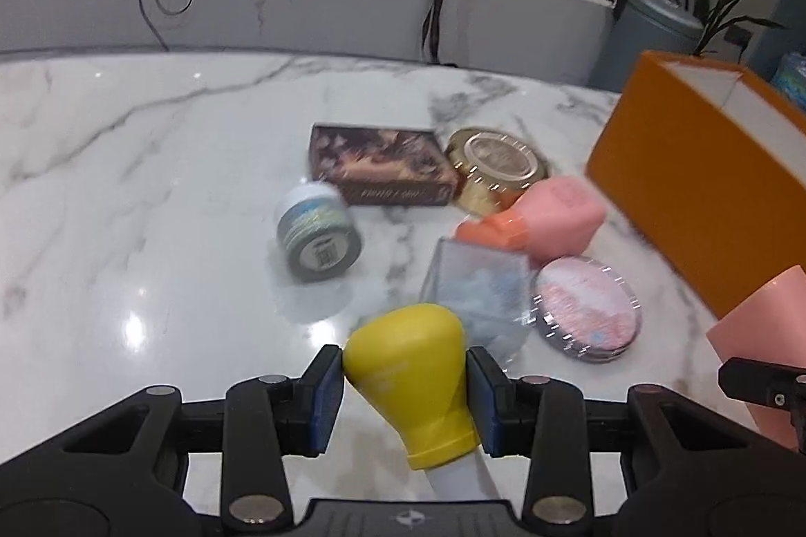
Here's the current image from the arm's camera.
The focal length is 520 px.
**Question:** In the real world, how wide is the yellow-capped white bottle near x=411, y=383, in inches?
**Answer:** The real-world width of the yellow-capped white bottle near x=411, y=383 is close to 1.1 in.

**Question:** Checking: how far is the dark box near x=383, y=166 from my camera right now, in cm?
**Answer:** The dark box near x=383, y=166 appears at a camera distance of 31.5 cm.

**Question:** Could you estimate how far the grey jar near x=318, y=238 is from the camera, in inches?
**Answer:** The z-distance from the camera to the grey jar near x=318, y=238 is 9.8 in.

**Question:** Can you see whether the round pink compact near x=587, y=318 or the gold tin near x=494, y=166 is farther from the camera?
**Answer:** Between the gold tin near x=494, y=166 and the round pink compact near x=587, y=318, the one that lies farther from the camera is the gold tin.

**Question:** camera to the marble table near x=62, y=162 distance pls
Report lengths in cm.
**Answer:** From the lens, the marble table near x=62, y=162 is about 28.6 cm away.

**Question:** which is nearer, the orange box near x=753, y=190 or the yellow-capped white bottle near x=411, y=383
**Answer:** In the comparison between the orange box near x=753, y=190 and the yellow-capped white bottle near x=411, y=383, the closer to the camera is the yellow-capped white bottle.

